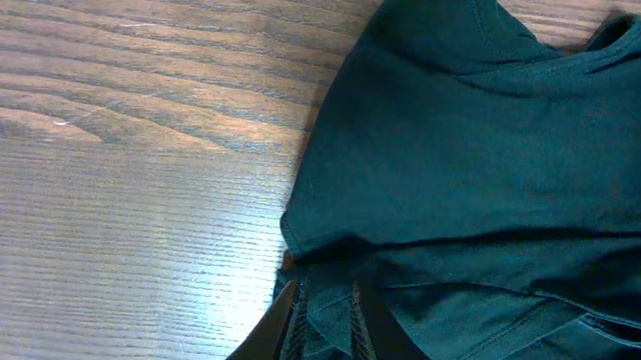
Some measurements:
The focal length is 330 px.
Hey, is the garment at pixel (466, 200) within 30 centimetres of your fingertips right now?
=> Yes
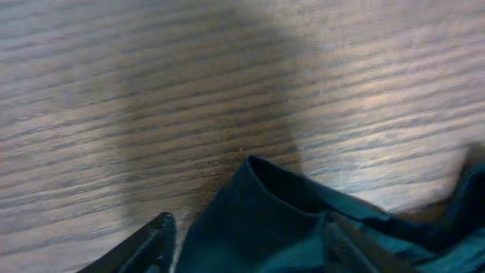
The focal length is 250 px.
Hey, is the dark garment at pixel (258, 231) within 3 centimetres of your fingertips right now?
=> Yes
